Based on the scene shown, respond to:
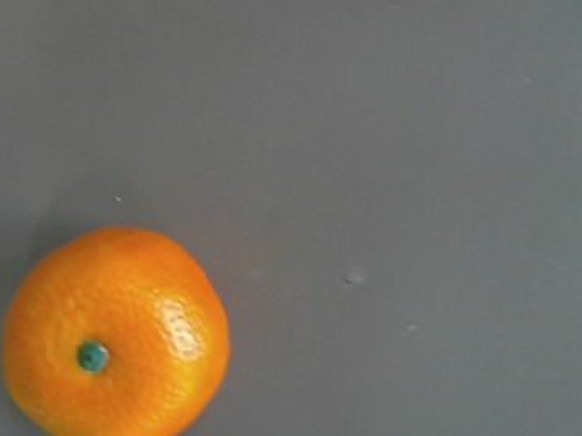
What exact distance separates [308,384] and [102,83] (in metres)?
0.133

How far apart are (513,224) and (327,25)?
9.5 centimetres

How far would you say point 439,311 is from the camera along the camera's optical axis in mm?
278

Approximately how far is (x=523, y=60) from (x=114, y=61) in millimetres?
145

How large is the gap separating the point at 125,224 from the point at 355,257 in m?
0.085

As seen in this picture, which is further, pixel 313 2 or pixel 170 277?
pixel 313 2

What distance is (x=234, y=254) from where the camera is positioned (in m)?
0.278

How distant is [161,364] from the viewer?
0.747ft

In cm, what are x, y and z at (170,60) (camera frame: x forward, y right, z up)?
(27.1, -4.4, 5.7)

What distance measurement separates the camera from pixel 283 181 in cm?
27.5

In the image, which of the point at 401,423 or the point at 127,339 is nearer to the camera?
the point at 127,339

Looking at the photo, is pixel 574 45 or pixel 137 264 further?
pixel 574 45

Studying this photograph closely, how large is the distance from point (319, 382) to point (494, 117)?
112mm

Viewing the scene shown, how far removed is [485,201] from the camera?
27.3 cm

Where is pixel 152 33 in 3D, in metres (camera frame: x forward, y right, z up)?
(0.270, -0.051, 0.067)

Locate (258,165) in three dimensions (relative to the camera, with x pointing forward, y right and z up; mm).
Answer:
(275, -12, 19)

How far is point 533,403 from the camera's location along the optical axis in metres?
0.281

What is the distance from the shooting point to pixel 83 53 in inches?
10.71

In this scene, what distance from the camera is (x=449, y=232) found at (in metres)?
0.275

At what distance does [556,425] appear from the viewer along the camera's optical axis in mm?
281

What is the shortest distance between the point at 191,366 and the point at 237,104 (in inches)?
3.74
